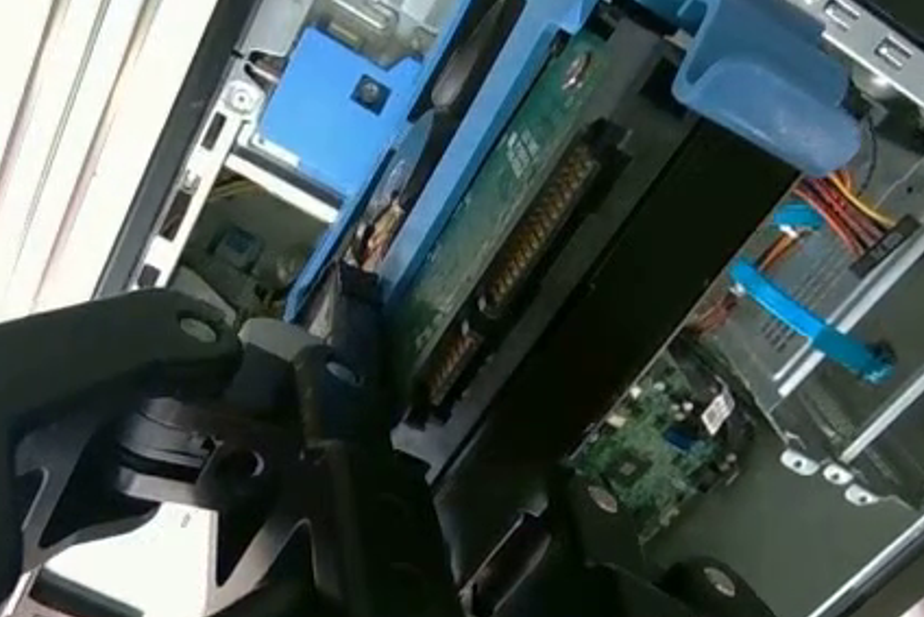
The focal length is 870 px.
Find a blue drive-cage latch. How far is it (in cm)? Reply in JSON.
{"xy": [341, 101], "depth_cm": 27.4}
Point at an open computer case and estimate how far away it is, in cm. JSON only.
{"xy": [896, 46], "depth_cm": 26.1}
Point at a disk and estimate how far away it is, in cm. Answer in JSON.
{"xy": [548, 166], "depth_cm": 11.6}
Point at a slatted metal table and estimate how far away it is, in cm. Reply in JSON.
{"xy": [49, 101], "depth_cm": 44.7}
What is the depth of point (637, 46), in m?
0.107
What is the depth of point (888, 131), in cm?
36.3
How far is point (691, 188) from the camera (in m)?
0.108
